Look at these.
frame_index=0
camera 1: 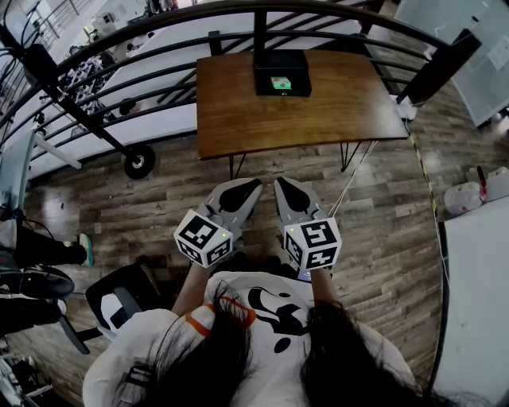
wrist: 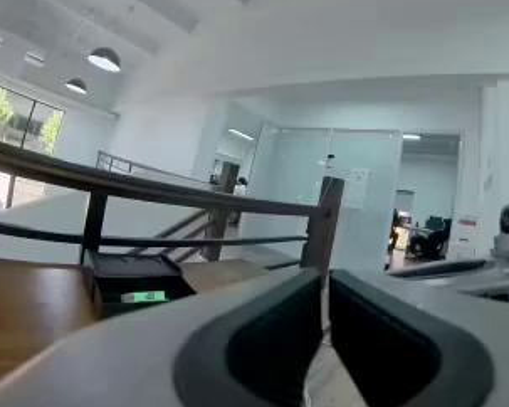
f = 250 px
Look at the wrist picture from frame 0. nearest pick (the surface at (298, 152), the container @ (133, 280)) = The container @ (133, 280)
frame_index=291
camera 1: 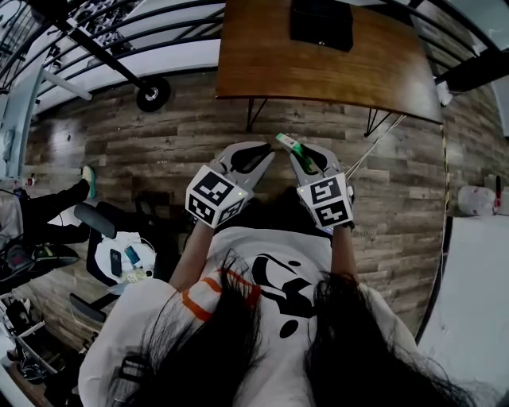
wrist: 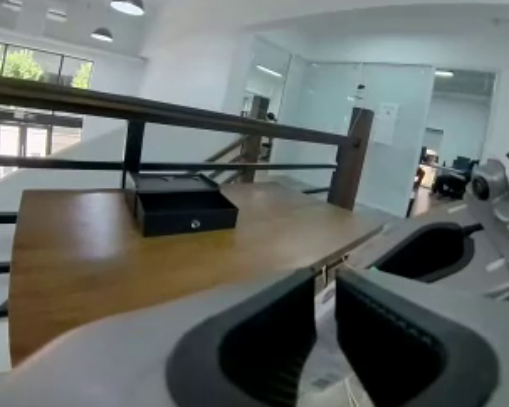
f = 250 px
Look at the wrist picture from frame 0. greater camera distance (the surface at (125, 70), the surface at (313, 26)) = The surface at (125, 70)
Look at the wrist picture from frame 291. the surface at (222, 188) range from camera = 1.05 m
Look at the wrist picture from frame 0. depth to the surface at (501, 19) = 0.98 m
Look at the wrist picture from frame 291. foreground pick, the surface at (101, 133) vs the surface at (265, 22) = The surface at (101, 133)
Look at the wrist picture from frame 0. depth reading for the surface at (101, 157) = 6.01 m
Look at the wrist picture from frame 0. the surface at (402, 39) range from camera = 1.55 m
